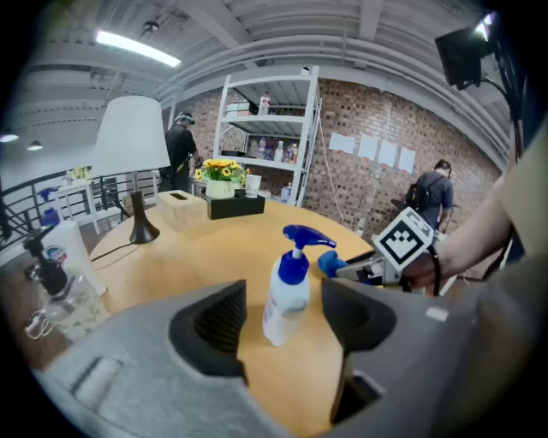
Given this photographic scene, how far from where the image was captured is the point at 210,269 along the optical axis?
0.826 feet

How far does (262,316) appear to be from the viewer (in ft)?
0.587

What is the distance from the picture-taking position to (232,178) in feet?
1.655

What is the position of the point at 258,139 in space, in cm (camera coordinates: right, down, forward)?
(-30.7, -110.4, 165.1)

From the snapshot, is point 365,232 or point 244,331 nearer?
point 244,331

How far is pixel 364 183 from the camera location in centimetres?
140.2

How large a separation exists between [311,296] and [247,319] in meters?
0.128

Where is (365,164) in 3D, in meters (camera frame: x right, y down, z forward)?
(1.028, -0.635, 1.337)

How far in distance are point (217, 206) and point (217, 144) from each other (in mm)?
1149

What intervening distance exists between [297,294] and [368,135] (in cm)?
185.6

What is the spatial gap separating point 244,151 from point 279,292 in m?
1.976

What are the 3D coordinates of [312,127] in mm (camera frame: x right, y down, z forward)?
(395, -1071, 1347)

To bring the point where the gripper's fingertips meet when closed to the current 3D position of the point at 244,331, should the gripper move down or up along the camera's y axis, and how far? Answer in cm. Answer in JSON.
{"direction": "down", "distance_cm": 11.6}

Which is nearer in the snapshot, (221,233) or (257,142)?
(221,233)

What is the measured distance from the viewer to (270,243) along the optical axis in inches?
15.50

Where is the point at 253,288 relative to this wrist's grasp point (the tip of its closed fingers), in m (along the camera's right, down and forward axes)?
(-0.058, 0.086, 0.120)

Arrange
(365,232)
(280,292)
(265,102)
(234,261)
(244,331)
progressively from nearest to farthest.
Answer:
(280,292), (244,331), (234,261), (265,102), (365,232)

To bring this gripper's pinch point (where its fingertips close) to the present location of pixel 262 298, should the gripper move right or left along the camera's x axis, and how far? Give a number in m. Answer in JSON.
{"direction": "left", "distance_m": 0.040}

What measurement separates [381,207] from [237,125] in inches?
79.20

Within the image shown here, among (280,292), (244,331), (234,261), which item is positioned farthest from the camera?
(234,261)

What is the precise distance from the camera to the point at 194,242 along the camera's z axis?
322mm

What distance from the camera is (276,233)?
45.5 centimetres

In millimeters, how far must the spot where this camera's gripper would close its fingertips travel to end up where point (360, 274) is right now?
185

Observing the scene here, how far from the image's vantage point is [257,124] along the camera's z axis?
117.6cm

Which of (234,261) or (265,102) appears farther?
(265,102)

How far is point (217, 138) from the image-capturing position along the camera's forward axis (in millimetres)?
1185

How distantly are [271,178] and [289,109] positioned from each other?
3.159ft
